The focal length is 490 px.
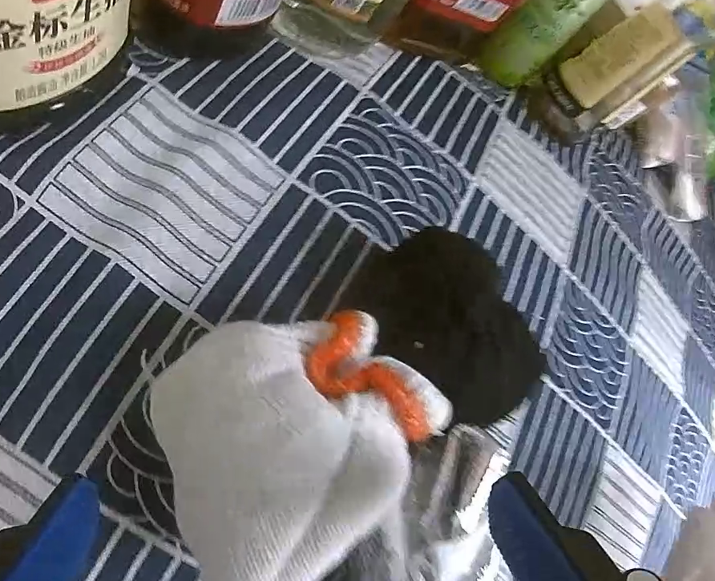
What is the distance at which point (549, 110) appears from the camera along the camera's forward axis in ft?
1.004

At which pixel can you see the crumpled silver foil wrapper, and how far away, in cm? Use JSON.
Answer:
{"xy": [445, 577], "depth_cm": 12.4}

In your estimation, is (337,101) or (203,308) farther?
(337,101)

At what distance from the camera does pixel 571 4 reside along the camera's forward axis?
24.0 cm

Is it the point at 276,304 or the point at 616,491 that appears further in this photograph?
the point at 616,491

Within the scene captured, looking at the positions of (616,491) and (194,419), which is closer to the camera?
(194,419)

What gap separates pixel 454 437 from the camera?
0.147m

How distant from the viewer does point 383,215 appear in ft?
0.729

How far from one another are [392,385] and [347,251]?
8.6 centimetres

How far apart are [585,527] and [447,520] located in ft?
0.490

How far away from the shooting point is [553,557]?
0.255ft

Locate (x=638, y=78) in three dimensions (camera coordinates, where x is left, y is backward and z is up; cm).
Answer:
(-17.8, -25.5, 13.6)

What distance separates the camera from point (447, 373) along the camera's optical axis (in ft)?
0.524

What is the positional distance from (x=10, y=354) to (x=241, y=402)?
85mm

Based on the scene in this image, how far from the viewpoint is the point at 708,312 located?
380mm

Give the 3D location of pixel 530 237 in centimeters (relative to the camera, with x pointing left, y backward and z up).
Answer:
(-9.8, -26.9, 3.1)

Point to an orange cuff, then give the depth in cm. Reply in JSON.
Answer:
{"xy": [339, 344], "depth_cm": 13.9}

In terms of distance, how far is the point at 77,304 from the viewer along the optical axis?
148 millimetres

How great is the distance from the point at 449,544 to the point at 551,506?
121mm
